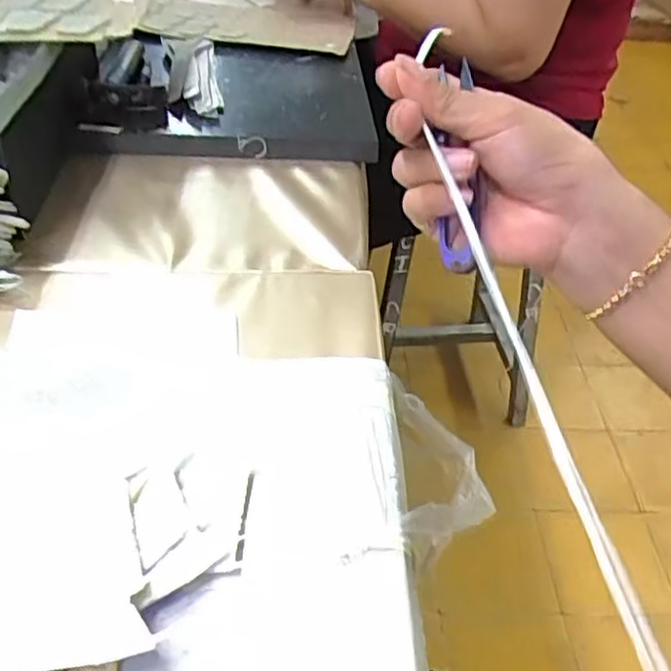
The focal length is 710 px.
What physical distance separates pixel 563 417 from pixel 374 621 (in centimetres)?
120.1

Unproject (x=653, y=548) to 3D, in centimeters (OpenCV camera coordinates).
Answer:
(55.7, 37.3, 123.7)

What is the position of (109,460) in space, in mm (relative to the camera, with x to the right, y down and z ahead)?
(-126, 70, 394)

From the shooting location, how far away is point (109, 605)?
0.316 meters

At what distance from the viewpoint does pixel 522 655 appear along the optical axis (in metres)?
1.134

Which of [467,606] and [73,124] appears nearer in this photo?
[73,124]

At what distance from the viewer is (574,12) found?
0.888 meters

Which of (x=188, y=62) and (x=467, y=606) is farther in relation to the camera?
(x=467, y=606)

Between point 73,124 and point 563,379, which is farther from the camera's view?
point 563,379

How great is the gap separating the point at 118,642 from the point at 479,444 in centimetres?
118.3

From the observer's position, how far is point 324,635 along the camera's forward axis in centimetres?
33.2

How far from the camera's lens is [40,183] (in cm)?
60.0

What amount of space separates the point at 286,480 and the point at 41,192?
0.360 meters

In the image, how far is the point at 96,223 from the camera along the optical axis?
1.962 ft

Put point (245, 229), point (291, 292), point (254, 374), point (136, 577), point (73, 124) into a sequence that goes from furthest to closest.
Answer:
point (73, 124) → point (245, 229) → point (291, 292) → point (254, 374) → point (136, 577)

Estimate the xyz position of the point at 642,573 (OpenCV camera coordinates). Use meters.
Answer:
(0.519, 0.404, 1.197)

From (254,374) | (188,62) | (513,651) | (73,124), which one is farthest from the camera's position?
(513,651)

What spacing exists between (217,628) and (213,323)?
0.738ft

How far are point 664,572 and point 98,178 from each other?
3.603 ft

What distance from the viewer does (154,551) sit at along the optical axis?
342 millimetres

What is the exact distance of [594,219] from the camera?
309mm

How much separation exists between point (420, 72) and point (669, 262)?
14.0cm

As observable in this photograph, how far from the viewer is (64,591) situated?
324 millimetres
